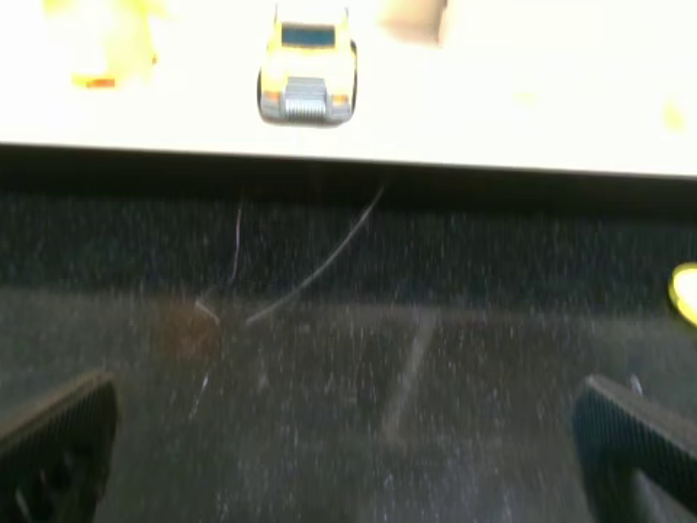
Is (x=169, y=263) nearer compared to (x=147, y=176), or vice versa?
(x=169, y=263)

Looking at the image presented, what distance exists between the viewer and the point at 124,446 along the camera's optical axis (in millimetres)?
243

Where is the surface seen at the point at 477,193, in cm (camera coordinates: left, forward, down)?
(-11.2, 42.0, -5.9)

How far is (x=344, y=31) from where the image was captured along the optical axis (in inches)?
10.80

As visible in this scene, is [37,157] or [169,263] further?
[37,157]

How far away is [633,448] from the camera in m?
0.08

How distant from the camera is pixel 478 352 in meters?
0.31

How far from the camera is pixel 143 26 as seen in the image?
298 mm

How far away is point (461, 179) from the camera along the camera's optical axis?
1.414 ft

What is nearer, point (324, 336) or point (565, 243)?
point (324, 336)

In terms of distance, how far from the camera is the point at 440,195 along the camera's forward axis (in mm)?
414

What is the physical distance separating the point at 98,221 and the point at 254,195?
0.13 m

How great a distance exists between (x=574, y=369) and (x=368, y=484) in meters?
0.15

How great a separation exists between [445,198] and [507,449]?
216mm

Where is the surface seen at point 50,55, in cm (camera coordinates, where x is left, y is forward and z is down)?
(23.2, 34.8, -16.0)

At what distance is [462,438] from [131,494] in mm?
177

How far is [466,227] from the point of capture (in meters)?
0.39

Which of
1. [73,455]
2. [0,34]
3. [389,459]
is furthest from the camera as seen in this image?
[0,34]

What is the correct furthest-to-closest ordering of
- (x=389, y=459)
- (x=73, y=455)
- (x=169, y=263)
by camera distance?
1. (x=169, y=263)
2. (x=389, y=459)
3. (x=73, y=455)

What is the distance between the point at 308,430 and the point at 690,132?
31.3 cm

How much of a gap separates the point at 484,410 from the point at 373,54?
28.1 cm

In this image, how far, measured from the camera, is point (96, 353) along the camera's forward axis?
280 millimetres

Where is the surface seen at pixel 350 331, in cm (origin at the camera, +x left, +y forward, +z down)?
(-0.1, 30.9, 4.6)
